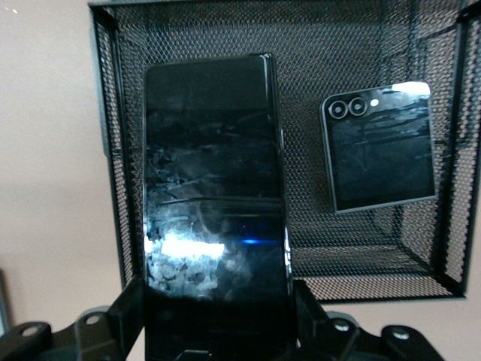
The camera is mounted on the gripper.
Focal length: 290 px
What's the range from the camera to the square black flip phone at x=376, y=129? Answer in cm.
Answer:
approx. 19.7 cm
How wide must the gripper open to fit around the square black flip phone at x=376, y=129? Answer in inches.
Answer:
approx. 2.9 in
